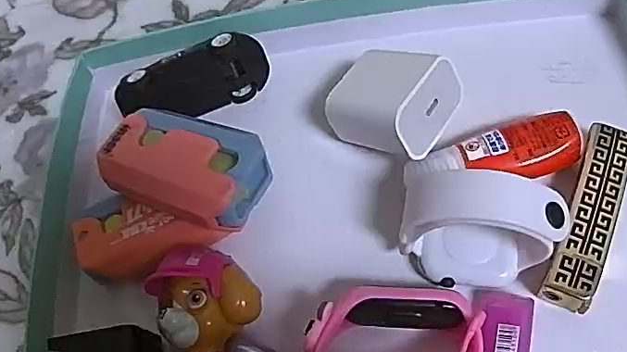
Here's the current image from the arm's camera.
If you crop this photo from the bottom edge upward, is the black toy car the last of the two to be cut away, compared with the gold patterned lighter?
yes
Seen from in front of a backlit sign showing this photo, does the white charger cube @ (391, 101) appear to the left or right of the gold patterned lighter?
left
Would it be false to say the black toy car is to the left of the white charger cube @ (391, 101) from the camera's view?
no
In image coordinates where y increases downward, which object has the smaller y value: the gold patterned lighter or the black toy car?
the black toy car
Which side of the pup figurine do I nudge, left or right, so it ends up closer to the middle of the image?
left
To push the gold patterned lighter away from the black toy car, should I put my hand on the right or left side of the gold patterned lighter, as seen from the camera?
left
